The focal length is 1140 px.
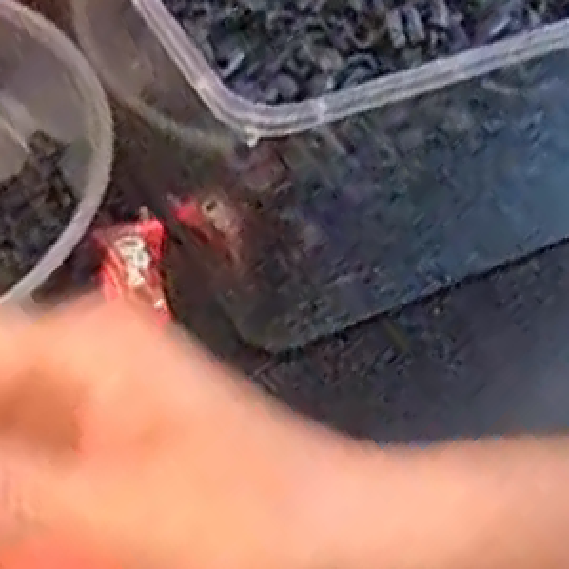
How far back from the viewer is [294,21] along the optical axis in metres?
0.434

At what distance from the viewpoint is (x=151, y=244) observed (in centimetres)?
46.0

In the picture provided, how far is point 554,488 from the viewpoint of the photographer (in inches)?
12.85

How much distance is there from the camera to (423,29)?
409 mm
